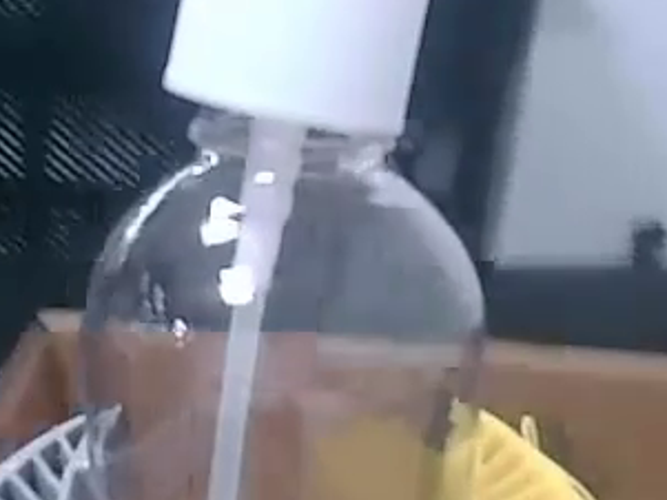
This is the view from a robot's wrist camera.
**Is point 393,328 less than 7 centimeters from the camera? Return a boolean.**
false

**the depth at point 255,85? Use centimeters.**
roughly 8.6 centimeters

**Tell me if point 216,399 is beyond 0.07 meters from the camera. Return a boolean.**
true

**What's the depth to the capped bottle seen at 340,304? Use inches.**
roughly 3.6 inches

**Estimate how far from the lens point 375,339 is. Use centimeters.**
roughly 9.1 centimeters

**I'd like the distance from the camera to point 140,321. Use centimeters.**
roughly 9.4 centimeters

